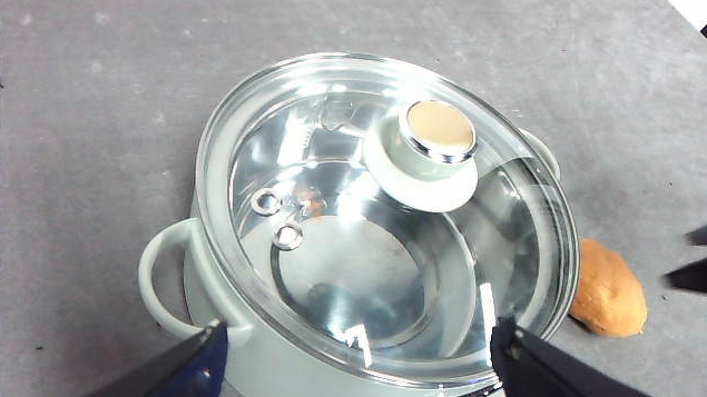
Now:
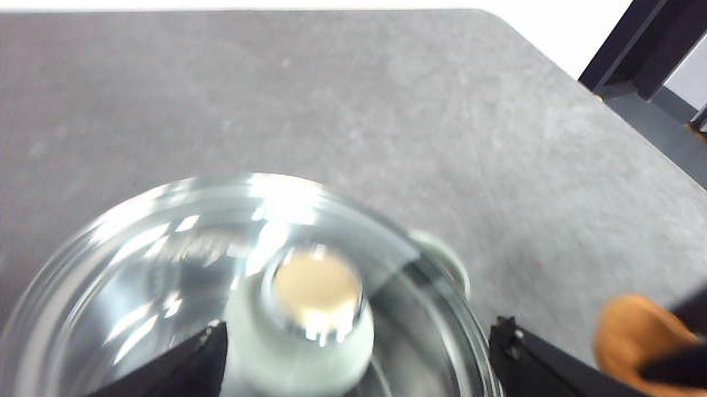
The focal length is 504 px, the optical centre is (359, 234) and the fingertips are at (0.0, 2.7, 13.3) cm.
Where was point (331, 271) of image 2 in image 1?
[452, 119]
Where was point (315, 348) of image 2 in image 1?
[431, 175]
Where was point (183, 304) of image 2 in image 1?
[318, 164]
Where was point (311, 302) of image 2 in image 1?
[434, 138]
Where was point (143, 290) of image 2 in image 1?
[300, 133]
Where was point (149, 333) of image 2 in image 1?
[298, 175]
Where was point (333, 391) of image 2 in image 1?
[439, 206]
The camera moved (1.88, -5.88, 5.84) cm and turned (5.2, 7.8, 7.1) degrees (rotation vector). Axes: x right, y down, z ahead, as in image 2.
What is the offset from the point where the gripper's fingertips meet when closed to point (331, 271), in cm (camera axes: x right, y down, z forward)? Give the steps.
In image 1: (452, 119)
Lens distortion: small
Without the rotation = (452, 119) rotated by (-5.2, -7.8, -7.1) degrees = (370, 161)
Shift in y = 161 - 271 = -110 px
Pixels from centre = 161 - 234 = -73 px
Depth = (focal length * move down - pixels from centre * move ahead) / shift = (504 * (-5.88) - (-73) * 5.84) / (-110) = (-2963.52 - (-426.32)) / (-110) = -2537.2 / (-110) = 23.1 cm
Right of the camera = (x - centre x) * depth / focal length = (331 - 359) * 23.1 / 504 = -1.3 cm
Down from the camera = (y - centre y) * depth / focal length = (271 - 234) * 23.1 / 504 = 1.7 cm
Offset = (right, down, depth) - fingertips = (-1.3, 1.7, 23.1) - (0.0, 2.7, 13.3) = (-1.3, -1.0, 9.8) cm
Between the fingers? no
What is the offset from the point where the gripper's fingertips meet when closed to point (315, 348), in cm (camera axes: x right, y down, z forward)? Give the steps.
In image 1: (431, 175)
Lens distortion: small
Without the rotation = (431, 175) rotated by (-5.2, -7.8, -7.1) degrees = (357, 217)
Shift in y = 217 - 348 = -131 px
Pixels from centre = 217 - 234 = -17 px
Depth = (focal length * move down - pixels from centre * move ahead) / shift = (504 * (-5.88) - (-17) * 5.84) / (-131) = (-2963.52 - (-99.28)) / (-131) = -2864.24 / (-131) = 21.9 cm
Right of the camera = (x - centre x) * depth / focal length = (315 - 359) * 21.9 / 504 = -1.9 cm
Down from the camera = (y - centre y) * depth / focal length = (348 - 234) * 21.9 / 504 = 5.0 cm
Offset = (right, down, depth) - fingertips = (-1.9, 5.0, 21.9) - (0.0, 2.7, 13.3) = (-1.9, 2.3, 8.6) cm
Between the fingers? no
